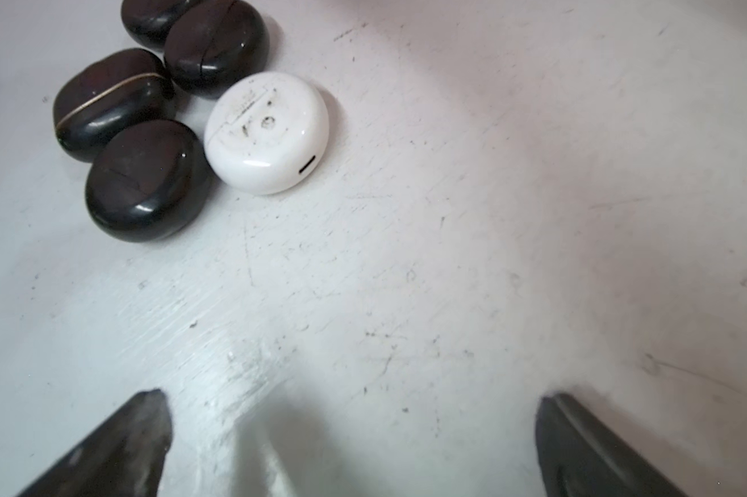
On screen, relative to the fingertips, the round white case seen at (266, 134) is higher.
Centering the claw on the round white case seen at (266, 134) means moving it 0.035 m to the left and 0.046 m up.
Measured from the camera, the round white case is 0.138 m away.
